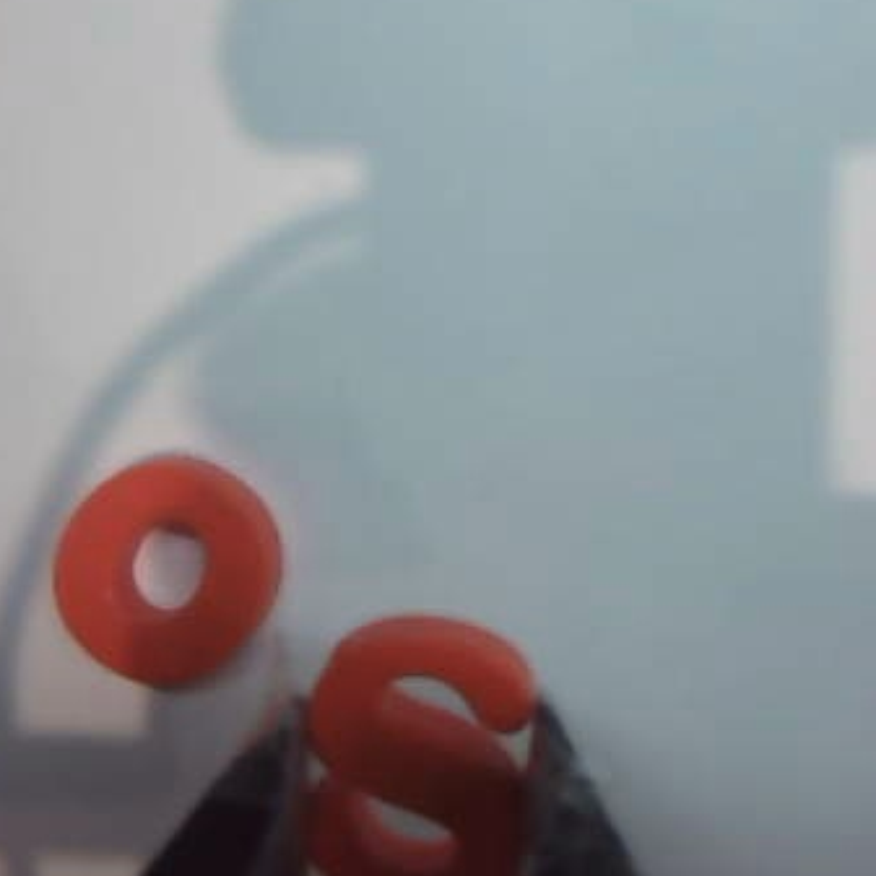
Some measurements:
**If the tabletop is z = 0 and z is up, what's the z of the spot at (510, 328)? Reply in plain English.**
Measured up from the tabletop, the spot at (510, 328) is at 0.00 metres.

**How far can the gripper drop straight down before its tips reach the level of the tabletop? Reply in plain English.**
The fingertips are 0.04 metres off the tabletop.

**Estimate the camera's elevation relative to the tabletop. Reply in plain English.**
The camera is 0.13 metres above the tabletop.

